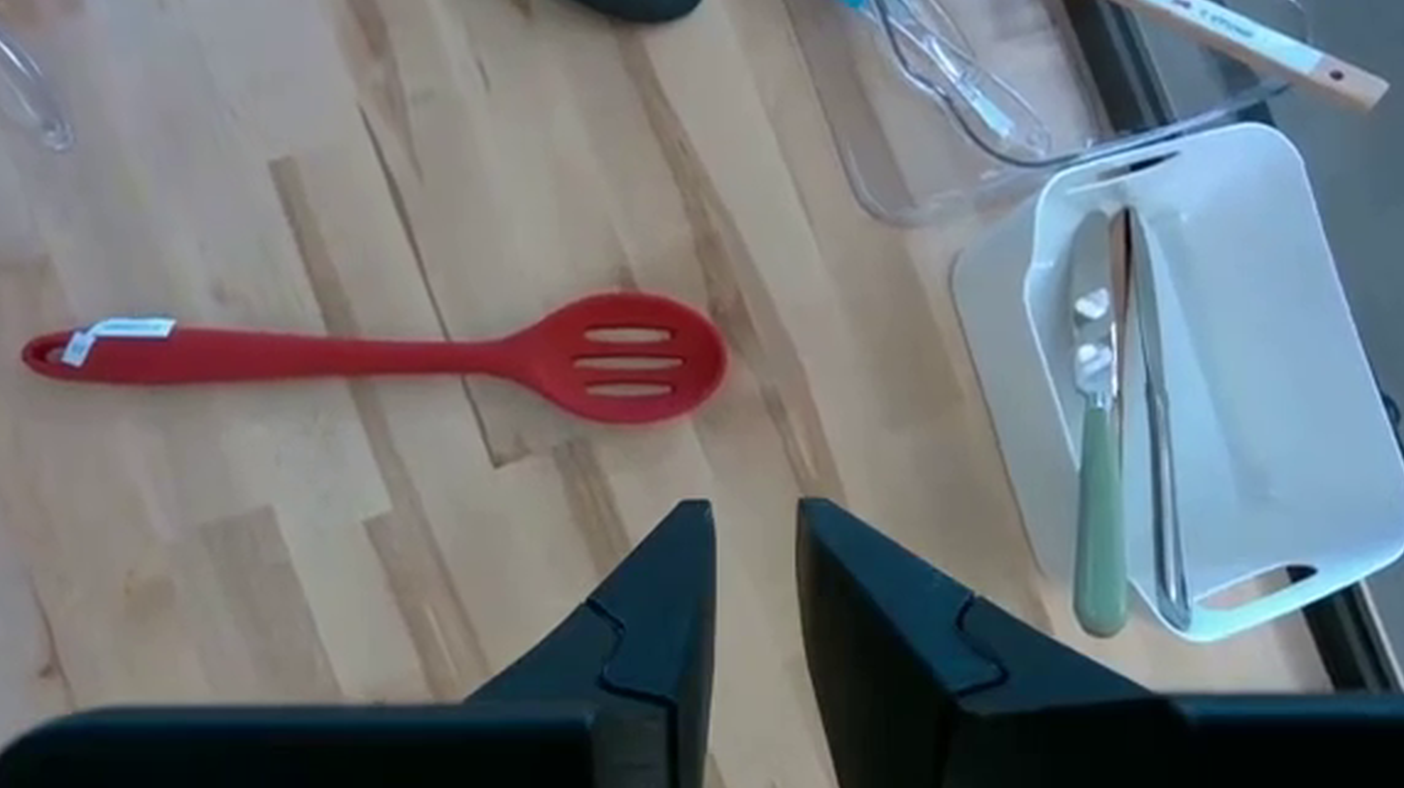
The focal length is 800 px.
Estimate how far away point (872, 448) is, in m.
0.376
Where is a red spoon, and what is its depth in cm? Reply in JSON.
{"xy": [617, 357], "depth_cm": 34.8}
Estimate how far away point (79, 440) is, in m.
0.308
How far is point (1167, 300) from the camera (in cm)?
40.7
